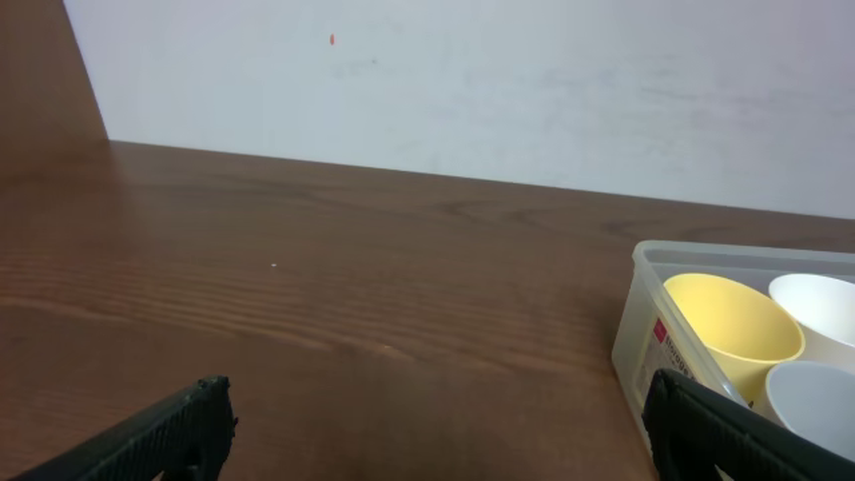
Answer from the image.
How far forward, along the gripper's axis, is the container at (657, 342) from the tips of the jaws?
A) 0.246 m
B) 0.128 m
B
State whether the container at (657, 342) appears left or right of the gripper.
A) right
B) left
A
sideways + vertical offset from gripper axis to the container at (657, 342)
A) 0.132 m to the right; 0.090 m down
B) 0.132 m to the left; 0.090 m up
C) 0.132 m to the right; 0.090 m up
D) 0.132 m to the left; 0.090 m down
A
